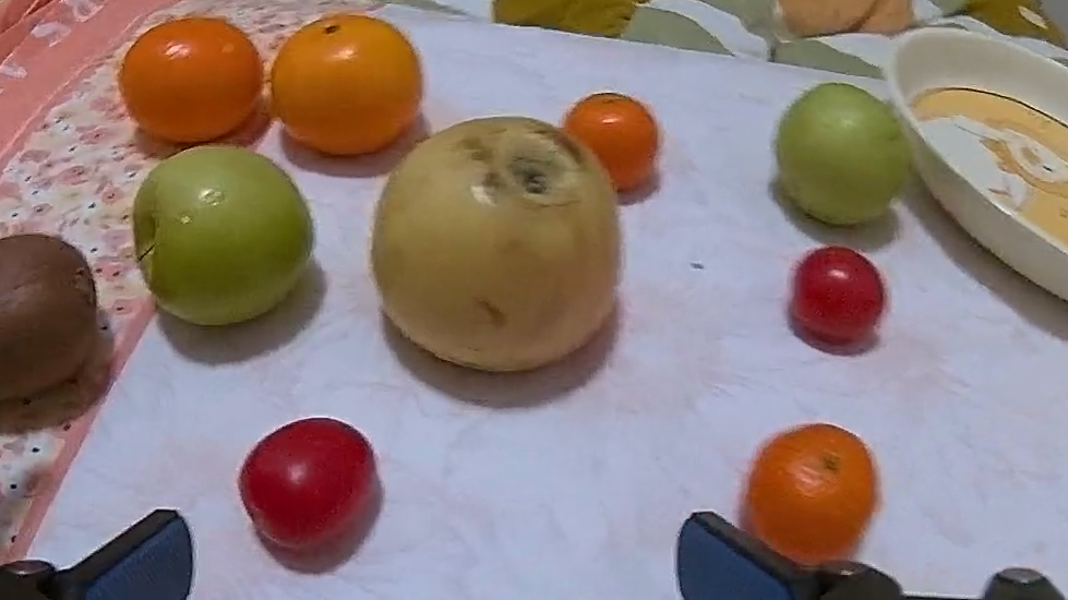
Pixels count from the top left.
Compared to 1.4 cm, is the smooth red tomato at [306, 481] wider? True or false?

True.

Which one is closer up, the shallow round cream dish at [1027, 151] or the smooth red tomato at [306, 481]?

The smooth red tomato.

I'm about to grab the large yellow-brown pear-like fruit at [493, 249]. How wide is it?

6.7 cm.

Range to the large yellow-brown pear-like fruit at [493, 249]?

20.0 cm.

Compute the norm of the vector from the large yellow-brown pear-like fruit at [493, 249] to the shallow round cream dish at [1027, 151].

31.2 cm.

